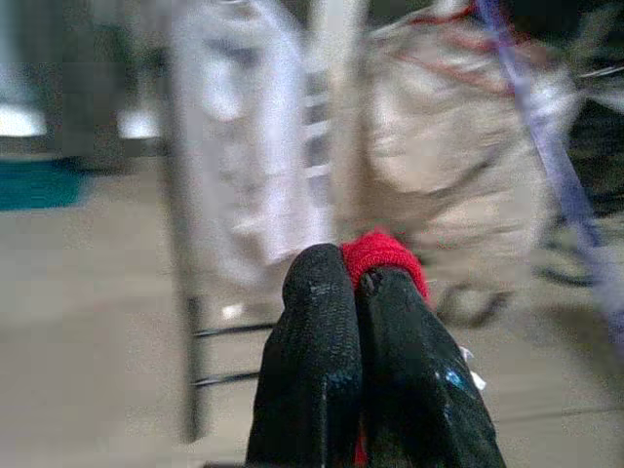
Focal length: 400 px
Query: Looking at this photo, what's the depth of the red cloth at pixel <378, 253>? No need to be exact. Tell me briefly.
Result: Approximately 3 in.
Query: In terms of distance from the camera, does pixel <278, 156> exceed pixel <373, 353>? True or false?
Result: True.
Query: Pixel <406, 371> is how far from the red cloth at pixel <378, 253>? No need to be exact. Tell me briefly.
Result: About 1 in, straight-line.
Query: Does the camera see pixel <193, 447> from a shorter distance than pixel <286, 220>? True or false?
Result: False.
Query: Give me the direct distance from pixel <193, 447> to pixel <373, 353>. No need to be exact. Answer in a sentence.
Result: I get 35 in.
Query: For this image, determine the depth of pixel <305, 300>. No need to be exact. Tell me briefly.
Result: About 3 in from the camera.
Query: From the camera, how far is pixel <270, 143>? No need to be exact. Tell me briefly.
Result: Roughly 23 in from the viewpoint.
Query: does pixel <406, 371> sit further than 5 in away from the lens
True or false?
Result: False.
